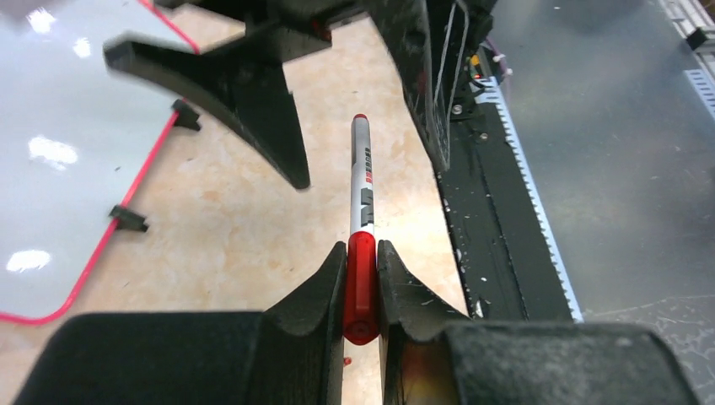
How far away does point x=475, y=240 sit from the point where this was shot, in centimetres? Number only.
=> 44.2
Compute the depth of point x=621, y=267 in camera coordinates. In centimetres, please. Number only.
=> 44.6
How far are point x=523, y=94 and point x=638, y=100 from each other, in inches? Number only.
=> 7.6
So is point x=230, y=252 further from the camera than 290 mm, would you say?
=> Yes.
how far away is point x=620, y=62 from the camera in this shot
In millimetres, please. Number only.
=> 599
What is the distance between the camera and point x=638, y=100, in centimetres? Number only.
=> 56.7
